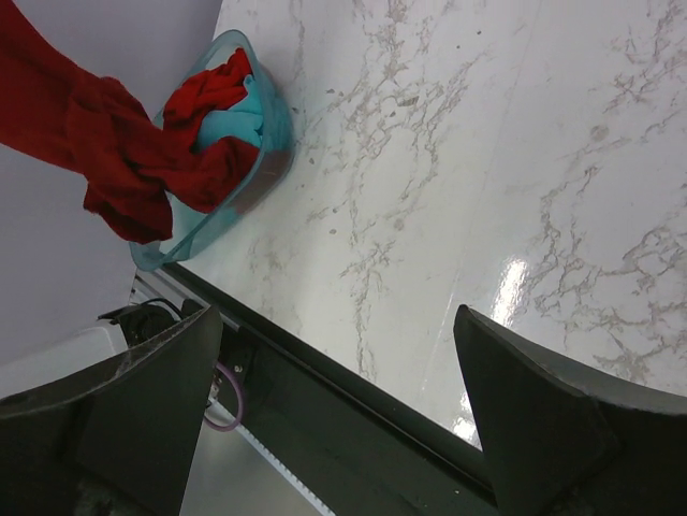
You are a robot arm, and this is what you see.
farther item, point (110, 431) vs point (325, 280):
point (325, 280)
line length point (192, 393) to point (260, 286):
18.4 in
point (561, 135) or point (192, 393) farther away:
point (561, 135)
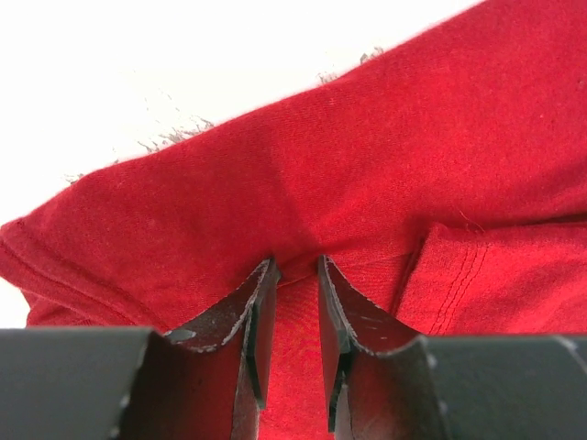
line length point (195, 52) to point (272, 314):
4.0 in
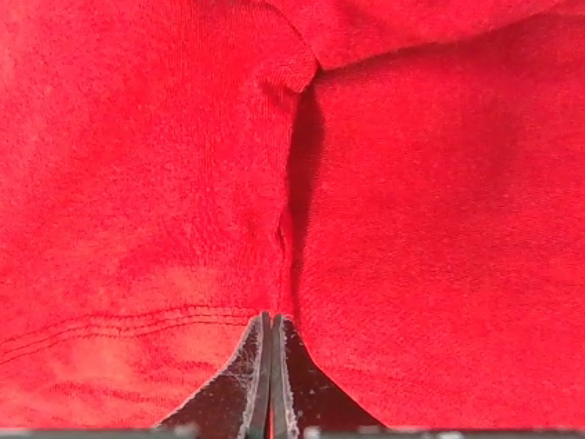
line length point (578, 334) to point (480, 37):
3.3 in
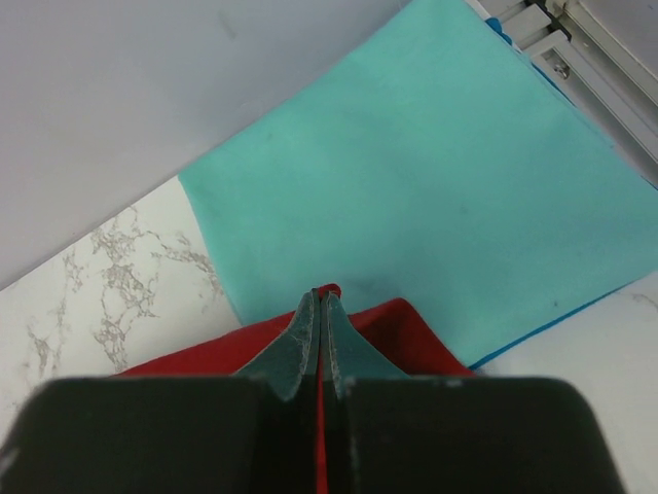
line length point (114, 46) to point (398, 95):
6.7 in
